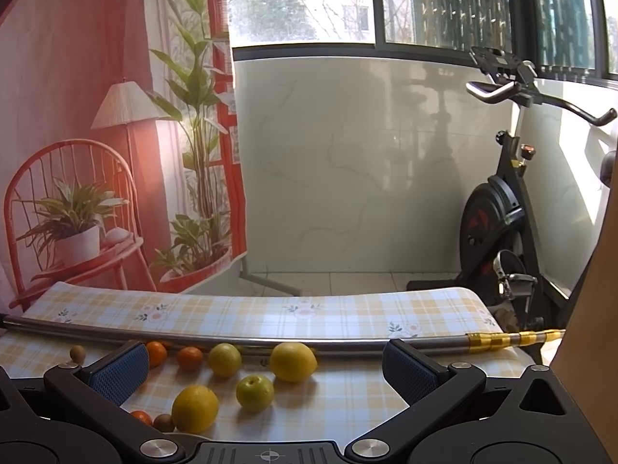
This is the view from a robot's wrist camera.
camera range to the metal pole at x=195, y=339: 20.7 in
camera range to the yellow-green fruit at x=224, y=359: 18.7 in
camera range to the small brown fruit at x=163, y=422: 15.3 in
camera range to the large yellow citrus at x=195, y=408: 15.1 in
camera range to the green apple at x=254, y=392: 16.4 in
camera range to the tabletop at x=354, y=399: 17.1 in
